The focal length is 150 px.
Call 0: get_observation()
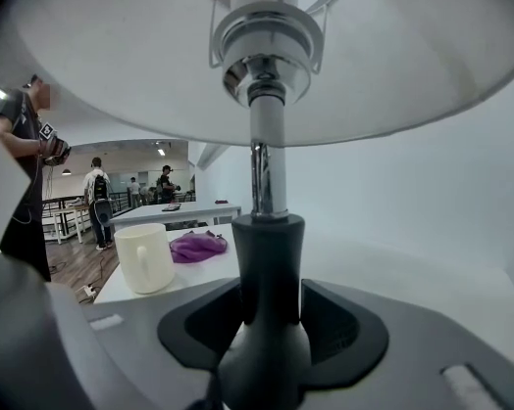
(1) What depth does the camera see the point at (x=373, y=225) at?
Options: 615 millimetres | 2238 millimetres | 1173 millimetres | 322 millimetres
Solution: 322 millimetres
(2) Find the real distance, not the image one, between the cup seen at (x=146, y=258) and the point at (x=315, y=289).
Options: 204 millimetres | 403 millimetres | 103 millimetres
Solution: 204 millimetres
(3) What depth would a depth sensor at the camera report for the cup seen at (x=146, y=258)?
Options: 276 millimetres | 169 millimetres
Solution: 169 millimetres
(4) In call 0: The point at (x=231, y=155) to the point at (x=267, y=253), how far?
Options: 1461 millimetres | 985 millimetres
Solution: 1461 millimetres
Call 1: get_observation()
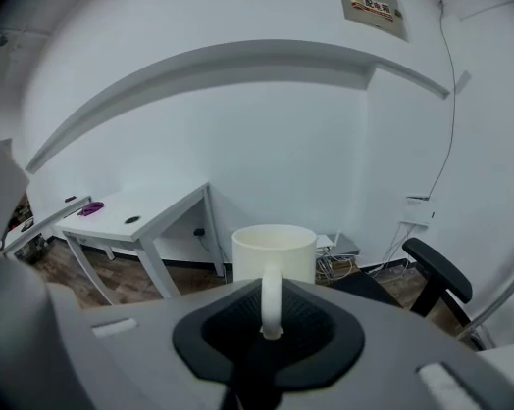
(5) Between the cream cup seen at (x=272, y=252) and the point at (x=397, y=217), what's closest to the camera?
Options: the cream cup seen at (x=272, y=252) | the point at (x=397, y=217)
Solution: the cream cup seen at (x=272, y=252)
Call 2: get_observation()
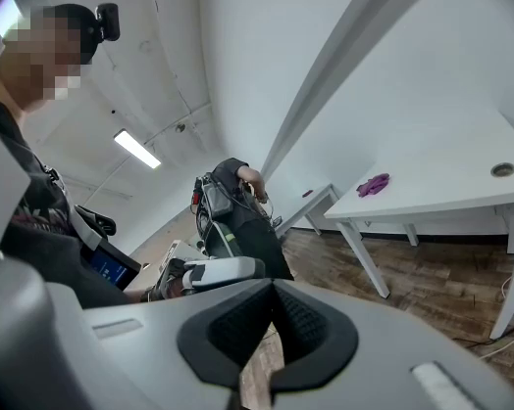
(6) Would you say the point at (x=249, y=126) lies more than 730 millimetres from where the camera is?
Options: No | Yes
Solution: Yes
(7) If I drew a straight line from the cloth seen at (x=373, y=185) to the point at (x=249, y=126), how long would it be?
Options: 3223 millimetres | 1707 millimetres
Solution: 1707 millimetres
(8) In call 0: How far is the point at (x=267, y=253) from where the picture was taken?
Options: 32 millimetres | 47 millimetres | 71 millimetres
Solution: 71 millimetres
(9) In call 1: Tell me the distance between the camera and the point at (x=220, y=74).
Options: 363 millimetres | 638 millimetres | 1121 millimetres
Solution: 638 millimetres
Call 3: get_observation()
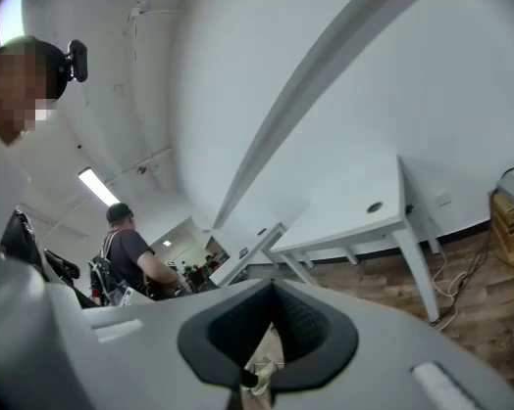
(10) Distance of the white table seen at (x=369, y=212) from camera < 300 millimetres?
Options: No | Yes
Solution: No
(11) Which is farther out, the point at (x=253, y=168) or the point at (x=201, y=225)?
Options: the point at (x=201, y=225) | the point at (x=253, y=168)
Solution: the point at (x=201, y=225)
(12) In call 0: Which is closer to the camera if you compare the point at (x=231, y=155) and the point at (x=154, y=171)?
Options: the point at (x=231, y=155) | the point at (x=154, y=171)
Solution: the point at (x=231, y=155)
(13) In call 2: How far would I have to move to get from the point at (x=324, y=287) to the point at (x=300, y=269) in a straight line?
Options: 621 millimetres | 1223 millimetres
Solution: 621 millimetres
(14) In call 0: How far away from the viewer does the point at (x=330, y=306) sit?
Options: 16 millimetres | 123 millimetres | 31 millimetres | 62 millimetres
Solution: 62 millimetres
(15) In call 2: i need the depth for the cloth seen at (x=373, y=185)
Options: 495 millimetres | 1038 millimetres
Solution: 495 millimetres
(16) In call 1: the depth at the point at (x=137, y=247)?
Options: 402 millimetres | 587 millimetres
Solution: 402 millimetres
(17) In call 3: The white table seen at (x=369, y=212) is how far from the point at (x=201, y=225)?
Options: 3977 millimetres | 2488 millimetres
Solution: 3977 millimetres
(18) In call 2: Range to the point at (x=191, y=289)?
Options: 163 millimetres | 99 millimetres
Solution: 163 millimetres
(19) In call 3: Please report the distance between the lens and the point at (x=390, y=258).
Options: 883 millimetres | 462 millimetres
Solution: 883 millimetres
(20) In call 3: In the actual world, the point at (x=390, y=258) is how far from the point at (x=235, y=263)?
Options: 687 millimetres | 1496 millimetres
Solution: 1496 millimetres
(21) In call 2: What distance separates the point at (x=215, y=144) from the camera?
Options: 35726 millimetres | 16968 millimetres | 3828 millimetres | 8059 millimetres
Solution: 3828 millimetres
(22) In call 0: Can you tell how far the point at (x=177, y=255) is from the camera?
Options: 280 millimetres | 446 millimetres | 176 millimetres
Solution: 280 millimetres
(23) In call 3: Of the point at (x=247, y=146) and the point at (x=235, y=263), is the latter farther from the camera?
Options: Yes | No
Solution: Yes
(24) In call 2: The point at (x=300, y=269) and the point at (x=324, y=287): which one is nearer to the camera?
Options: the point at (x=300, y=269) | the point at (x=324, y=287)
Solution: the point at (x=324, y=287)
